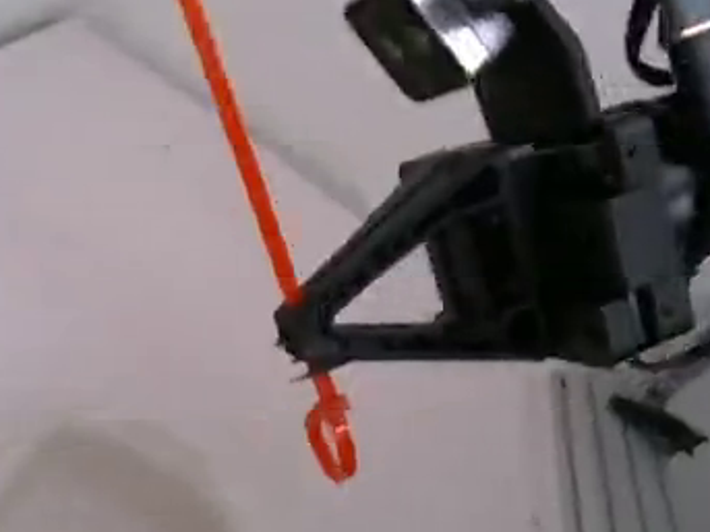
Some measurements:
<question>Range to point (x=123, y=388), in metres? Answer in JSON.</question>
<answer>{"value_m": 0.520}</answer>
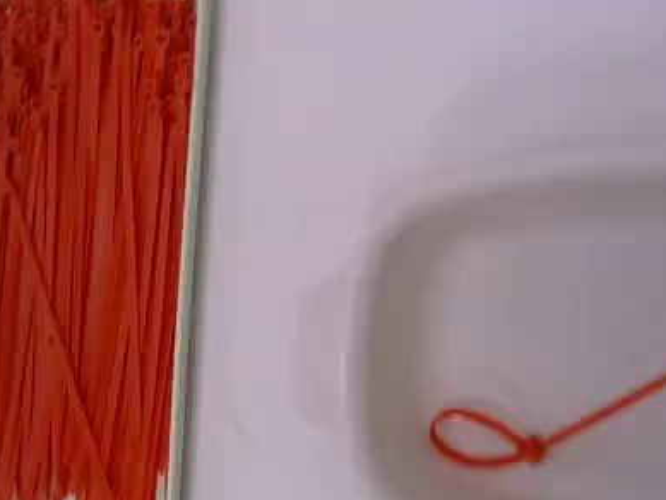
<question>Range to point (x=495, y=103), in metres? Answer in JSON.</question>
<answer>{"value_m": 0.281}</answer>
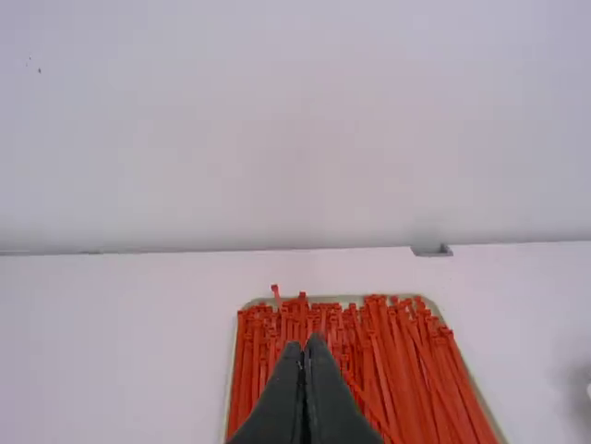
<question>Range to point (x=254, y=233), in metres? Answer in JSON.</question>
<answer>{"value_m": 0.613}</answer>
